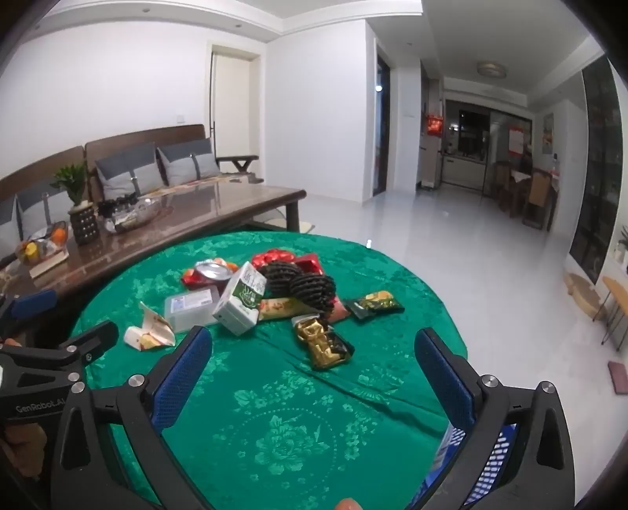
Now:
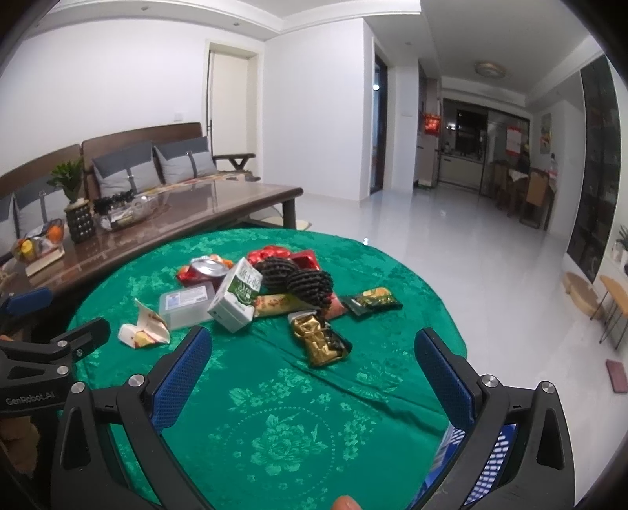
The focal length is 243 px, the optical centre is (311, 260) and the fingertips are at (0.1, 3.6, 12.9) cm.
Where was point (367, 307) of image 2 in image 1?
[370, 311]
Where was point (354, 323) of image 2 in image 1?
[357, 326]
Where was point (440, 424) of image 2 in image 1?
[439, 425]
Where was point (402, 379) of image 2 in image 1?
[403, 381]
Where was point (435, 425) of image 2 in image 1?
[434, 426]
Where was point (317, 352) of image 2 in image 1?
[319, 355]
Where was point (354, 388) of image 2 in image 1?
[356, 390]
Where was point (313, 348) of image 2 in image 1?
[316, 351]
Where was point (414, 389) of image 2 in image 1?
[414, 390]
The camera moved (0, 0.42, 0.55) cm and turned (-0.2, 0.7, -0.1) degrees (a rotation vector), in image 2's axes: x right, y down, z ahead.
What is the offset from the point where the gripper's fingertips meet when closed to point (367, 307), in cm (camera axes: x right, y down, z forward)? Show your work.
In image 1: (370, 311)
Lens distortion: small
Corrected for the turn = (370, 311) rotated by (0.2, -0.7, 0.1) degrees = (367, 310)
Disparity in y = 310 - 307 = 3 px, too small to triangulate
Depth by eye ≈ 34.2 cm
Right of the camera ≈ 8.2 cm
Down from the camera ≈ 6.9 cm
Offset = (right, down, depth) - fingertips = (8.2, 6.9, 34.2) - (0.1, 3.6, 12.9) = (8.1, 3.3, 21.3) cm
Between the fingers? no
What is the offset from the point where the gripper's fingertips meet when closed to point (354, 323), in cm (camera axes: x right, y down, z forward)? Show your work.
In image 1: (357, 326)
Lens distortion: small
Corrected for the turn = (357, 326) rotated by (0.2, -0.7, 0.1) degrees = (354, 325)
Disparity in y = 325 - 323 = 2 px, too small to triangulate
Depth by eye ≈ 32.6 cm
Right of the camera ≈ 6.0 cm
Down from the camera ≈ 8.9 cm
Offset = (right, down, depth) - fingertips = (6.0, 8.9, 32.6) - (0.1, 3.6, 12.9) = (5.9, 5.3, 19.7) cm
Between the fingers? no
